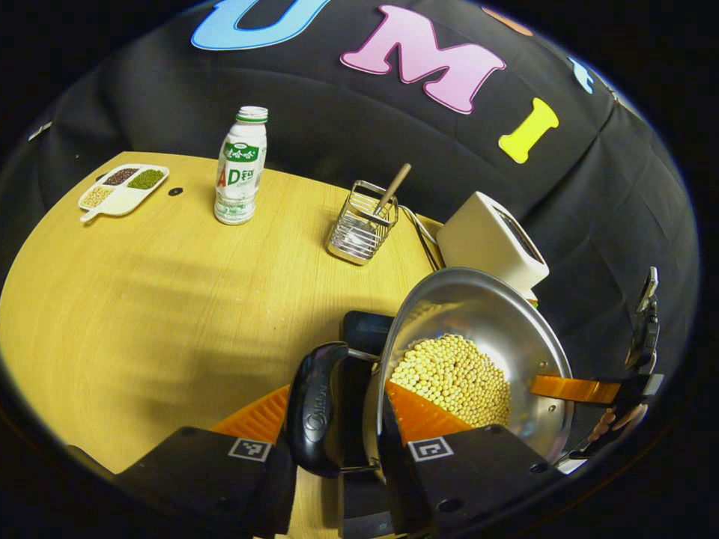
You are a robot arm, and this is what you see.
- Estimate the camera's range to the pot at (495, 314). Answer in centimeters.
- 24.0 centimeters.
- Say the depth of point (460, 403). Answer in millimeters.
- 188 millimeters.
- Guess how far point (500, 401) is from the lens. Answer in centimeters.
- 20.7 centimeters.
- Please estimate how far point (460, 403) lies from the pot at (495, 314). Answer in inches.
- 4.7 inches.
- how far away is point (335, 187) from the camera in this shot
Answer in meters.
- 0.537 meters.
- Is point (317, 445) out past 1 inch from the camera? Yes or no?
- Yes.
